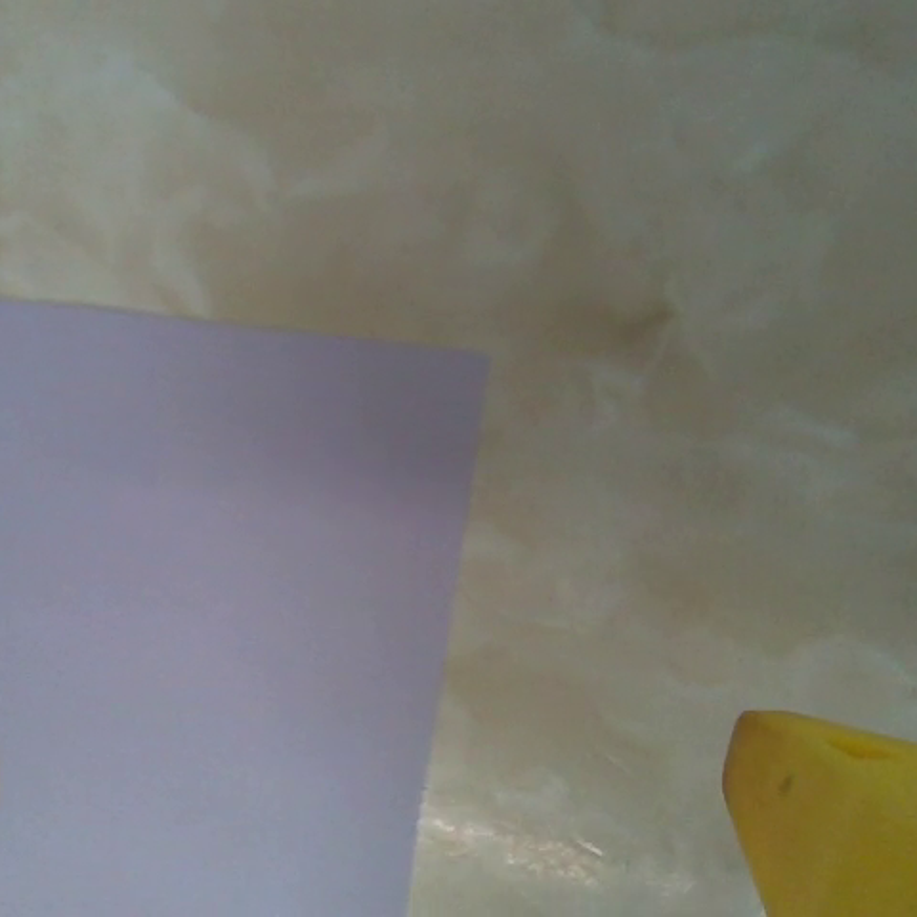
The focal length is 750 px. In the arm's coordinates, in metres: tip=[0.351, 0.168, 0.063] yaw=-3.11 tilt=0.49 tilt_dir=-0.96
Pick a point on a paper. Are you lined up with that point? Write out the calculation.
Paper: at (153, 543)
Spot straight below the gripper: (434, 640)
Offset right in the image ≈ -0.059 m
Offset up in the image ≈ 0.017 m
Image right, in the arm's axes = (cos(yaw), sin(yaw)) = (cos(-3.11), sin(-3.11)) = (-1.000, -0.032)
Image up, in the arm's axes = (-sin(yaw), cos(yaw)) = (0.032, -1.000)
Move = offset right × image right + offset up × image up = -0.059 × (-1.000, -0.032) + 0.017 × (0.032, -1.000) = (0.060, -0.015) m
Goal = tip + move = (0.351, 0.168) + (0.060, -0.015) = (0.411, 0.153) m
Distance to move = √(0.060² + (-0.015)²) = 0.062 m
Lined up (within 0.02 m)? 0.062 ≥ 0.02, so no
